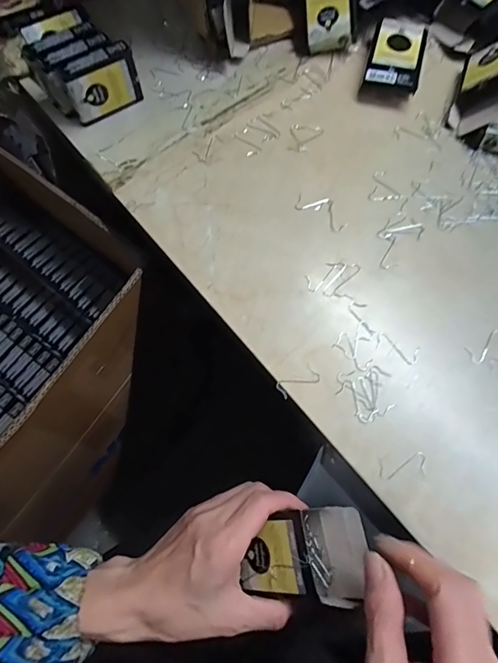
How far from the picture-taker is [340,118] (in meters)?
0.438

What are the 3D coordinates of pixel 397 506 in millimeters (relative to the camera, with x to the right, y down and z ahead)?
(107, 126, 303)

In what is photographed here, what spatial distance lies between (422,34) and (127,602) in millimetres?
588

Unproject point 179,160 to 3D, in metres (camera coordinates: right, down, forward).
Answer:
(-0.070, -0.173, 0.425)

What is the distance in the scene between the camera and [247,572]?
0.304 meters

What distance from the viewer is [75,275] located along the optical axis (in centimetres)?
57.6

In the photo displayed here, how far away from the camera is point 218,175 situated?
419mm

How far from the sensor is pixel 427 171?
0.410 meters

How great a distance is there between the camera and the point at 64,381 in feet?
1.316

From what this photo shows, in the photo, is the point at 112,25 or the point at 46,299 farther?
the point at 46,299

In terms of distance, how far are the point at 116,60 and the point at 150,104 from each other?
5.3 cm

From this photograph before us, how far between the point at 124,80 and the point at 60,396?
12.67 inches

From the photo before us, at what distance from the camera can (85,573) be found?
0.290 metres

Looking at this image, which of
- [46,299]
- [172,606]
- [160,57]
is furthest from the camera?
[46,299]

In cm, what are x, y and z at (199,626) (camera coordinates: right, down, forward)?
(-3.3, 19.3, 27.5)

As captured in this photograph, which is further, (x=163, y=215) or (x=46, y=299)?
(x=46, y=299)

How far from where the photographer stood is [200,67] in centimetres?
47.5

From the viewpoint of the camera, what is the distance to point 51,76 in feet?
1.314

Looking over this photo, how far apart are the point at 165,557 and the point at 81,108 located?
42.1 centimetres

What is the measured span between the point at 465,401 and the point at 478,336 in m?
0.057

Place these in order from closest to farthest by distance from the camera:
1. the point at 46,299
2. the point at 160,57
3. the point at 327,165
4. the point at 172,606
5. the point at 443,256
the point at 172,606 → the point at 443,256 → the point at 327,165 → the point at 160,57 → the point at 46,299

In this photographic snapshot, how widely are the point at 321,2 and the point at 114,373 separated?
1.536 ft

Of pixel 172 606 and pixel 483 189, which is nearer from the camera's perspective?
pixel 172 606
